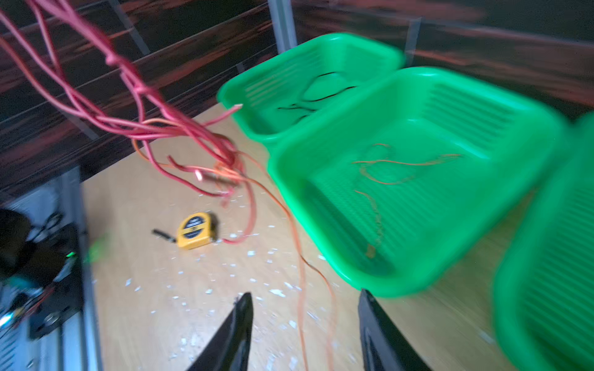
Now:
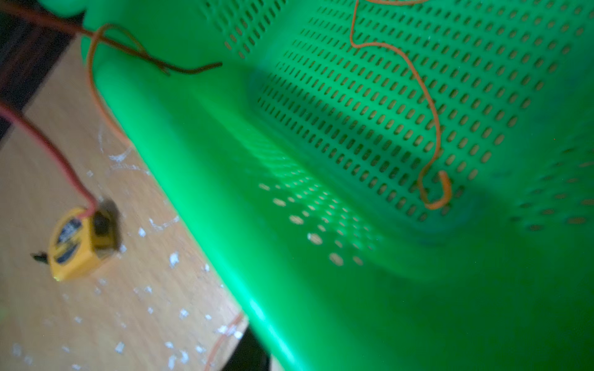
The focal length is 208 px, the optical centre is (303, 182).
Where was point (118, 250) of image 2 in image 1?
[215, 241]
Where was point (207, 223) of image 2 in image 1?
[320, 230]
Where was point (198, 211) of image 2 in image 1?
[318, 227]
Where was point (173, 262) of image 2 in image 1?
[249, 255]
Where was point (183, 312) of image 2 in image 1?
[252, 279]
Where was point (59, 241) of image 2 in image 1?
[186, 227]
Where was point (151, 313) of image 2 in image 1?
[232, 277]
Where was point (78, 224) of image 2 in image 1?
[201, 221]
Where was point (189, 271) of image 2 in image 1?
[258, 261]
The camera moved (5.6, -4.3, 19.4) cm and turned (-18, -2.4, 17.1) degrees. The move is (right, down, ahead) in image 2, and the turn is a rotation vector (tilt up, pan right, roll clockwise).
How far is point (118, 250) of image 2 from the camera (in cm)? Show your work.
Same point in image 1: (215, 241)
Lens distortion: small
Without the rotation = (215, 241) rotated by (18, 2.4, -17.1) degrees = (240, 195)
Shift in x = 240 - 118 = 122 px
Pixels from centre = 240 - 303 = -63 px
Depth = (focal length * move right - pixels from centre * move ahead) / shift = (208 * 5.6 - (-63) * 19.4) / 122 = (1164.8 - (-1222.2)) / 122 = 2387 / 122 = 19.6 cm
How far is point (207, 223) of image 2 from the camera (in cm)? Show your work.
Same point in image 1: (320, 230)
Lens distortion: small
Without the rotation = (320, 230) rotated by (18, 2.4, -17.1) degrees = (332, 156)
Shift in x = 332 - 207 = 125 px
Pixels from centre = 332 - 303 = 29 px
Depth = (focal length * move right - pixels from centre * move ahead) / shift = (208 * 5.6 - 29 * 19.4) / 125 = (1164.8 - 562.6) / 125 = 602.2 / 125 = 4.8 cm
